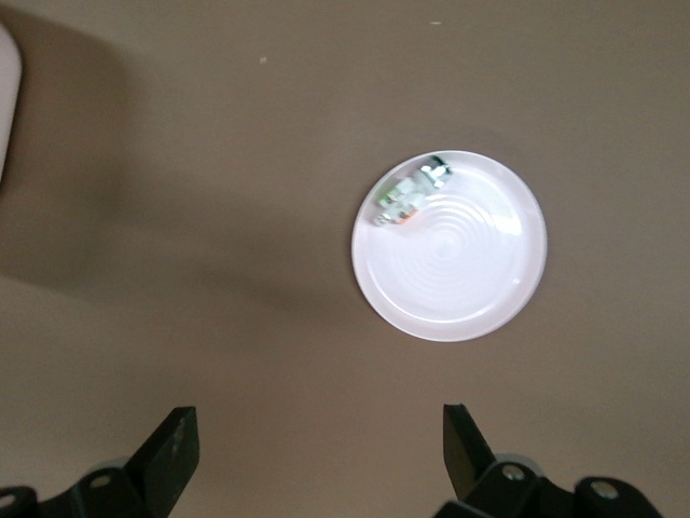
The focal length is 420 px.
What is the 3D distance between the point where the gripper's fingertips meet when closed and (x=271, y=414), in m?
0.309

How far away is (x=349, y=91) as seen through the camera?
401 mm

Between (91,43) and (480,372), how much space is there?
0.508 meters

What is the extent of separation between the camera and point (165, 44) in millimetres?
400

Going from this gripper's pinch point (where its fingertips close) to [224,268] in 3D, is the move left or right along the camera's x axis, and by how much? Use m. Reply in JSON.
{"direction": "left", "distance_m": 0.114}

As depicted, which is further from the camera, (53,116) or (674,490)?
(674,490)

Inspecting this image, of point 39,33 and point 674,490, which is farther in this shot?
point 674,490

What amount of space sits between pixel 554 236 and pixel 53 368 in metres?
0.543

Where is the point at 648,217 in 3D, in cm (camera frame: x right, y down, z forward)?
(29.8, -4.3, 40.9)

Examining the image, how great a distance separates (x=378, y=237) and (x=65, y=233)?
32.2 centimetres

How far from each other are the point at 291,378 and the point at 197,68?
324 millimetres

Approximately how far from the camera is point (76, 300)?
1.427ft

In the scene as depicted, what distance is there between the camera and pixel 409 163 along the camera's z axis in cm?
39.3

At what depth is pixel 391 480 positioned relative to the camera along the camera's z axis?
0.452 meters

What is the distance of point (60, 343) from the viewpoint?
1.448 ft

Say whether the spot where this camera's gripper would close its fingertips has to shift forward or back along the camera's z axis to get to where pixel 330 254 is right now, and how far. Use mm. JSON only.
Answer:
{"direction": "forward", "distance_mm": 258}

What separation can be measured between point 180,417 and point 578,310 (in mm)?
407

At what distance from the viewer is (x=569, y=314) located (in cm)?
42.4

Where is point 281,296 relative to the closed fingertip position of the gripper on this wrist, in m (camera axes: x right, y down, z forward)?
(-0.056, -0.023, 0.264)

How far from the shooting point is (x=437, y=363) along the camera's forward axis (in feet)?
1.422

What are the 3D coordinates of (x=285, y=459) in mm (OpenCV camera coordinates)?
(-68, 216, 452)

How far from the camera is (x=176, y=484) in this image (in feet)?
0.429

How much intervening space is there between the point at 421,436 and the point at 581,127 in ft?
1.154

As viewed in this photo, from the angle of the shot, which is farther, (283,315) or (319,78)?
(283,315)

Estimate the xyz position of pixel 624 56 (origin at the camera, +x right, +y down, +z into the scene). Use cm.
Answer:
(26.2, -19.3, 39.0)
